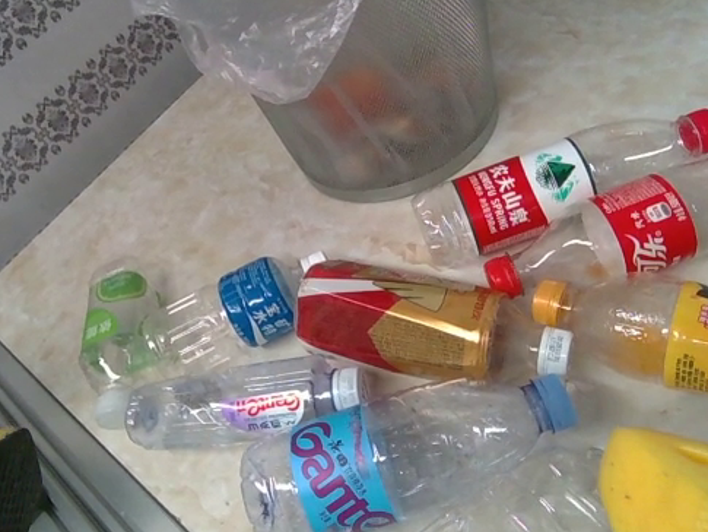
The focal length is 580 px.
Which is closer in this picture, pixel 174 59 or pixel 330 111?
pixel 330 111

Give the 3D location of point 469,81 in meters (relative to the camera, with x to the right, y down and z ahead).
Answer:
(0.095, -0.154, 0.477)

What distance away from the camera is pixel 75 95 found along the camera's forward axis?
777 mm

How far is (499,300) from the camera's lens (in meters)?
0.372

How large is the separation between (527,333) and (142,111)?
71.6cm

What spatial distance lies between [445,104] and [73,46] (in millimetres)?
570

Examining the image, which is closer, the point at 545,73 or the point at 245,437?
the point at 245,437

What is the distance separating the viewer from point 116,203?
27.90 inches

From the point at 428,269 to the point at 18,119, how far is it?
60.1 centimetres

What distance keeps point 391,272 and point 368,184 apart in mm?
136

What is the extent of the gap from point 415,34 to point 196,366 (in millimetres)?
310

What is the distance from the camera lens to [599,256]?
15.16 inches

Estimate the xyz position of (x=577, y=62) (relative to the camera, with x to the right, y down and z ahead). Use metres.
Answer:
(0.221, -0.202, 0.574)

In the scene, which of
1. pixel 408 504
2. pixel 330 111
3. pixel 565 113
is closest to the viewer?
pixel 408 504

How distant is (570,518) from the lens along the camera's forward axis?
33.5cm

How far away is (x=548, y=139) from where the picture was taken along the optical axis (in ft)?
1.713

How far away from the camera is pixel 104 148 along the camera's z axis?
83.3 centimetres

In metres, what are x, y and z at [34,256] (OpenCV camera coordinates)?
(-0.405, -0.012, 0.700)

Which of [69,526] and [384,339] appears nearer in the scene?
[384,339]

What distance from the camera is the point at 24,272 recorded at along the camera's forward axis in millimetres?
684

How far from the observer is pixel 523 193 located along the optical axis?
42.0 centimetres

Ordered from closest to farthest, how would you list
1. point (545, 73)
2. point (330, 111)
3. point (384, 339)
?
point (384, 339)
point (330, 111)
point (545, 73)

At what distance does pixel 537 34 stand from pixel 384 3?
0.312 m
